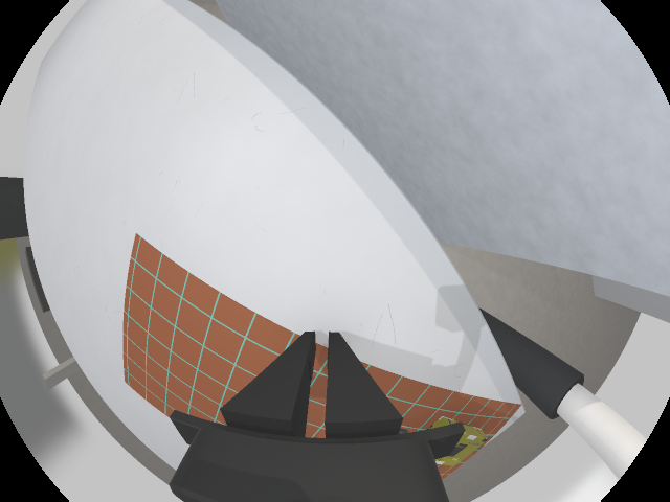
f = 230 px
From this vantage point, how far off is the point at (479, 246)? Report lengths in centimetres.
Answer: I'd say 67.0 centimetres.
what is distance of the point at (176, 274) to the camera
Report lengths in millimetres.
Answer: Close to 158 millimetres.
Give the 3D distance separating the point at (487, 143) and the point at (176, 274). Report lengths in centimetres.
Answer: They're about 53.2 centimetres apart.
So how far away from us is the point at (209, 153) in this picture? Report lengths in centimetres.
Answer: The point at (209, 153) sits about 14.8 centimetres away.
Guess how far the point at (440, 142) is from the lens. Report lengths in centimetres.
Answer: Depth: 49.1 centimetres.
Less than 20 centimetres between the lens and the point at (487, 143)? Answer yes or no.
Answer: no
